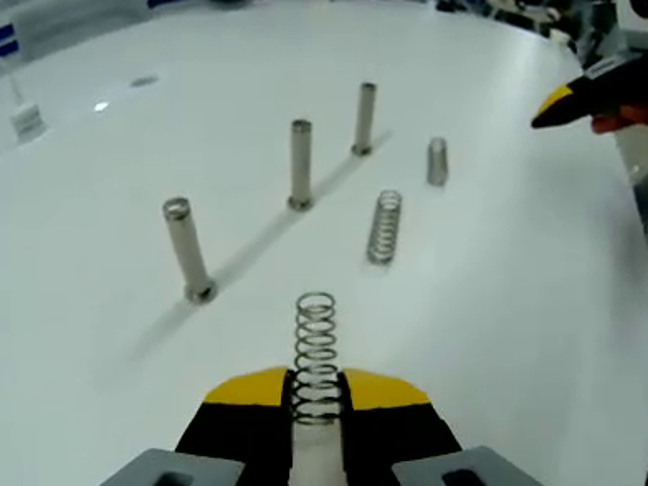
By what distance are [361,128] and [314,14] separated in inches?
30.20

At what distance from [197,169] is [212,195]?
38 millimetres

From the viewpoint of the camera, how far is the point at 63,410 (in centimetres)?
11.4

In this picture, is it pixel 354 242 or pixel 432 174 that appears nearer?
pixel 354 242

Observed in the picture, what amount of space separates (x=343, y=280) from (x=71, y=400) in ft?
0.495

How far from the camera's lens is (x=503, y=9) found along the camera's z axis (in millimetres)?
3961

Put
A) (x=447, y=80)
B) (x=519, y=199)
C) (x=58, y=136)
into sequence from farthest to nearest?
(x=447, y=80) → (x=58, y=136) → (x=519, y=199)

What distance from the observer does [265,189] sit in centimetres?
23.5

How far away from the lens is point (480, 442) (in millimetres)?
123

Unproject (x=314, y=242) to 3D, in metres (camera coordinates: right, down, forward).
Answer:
(-0.005, 0.000, 0.203)

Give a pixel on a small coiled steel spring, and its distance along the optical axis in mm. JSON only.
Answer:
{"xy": [316, 343], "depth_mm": 156}

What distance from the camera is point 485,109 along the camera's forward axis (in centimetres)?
36.9

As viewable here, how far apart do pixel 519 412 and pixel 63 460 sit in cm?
20.3

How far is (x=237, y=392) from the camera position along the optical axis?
0.288 feet

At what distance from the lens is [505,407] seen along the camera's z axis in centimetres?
13.4

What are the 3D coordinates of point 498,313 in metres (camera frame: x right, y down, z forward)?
(0.094, 0.040, 0.171)

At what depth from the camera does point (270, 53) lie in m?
0.480

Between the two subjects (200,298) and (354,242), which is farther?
(354,242)
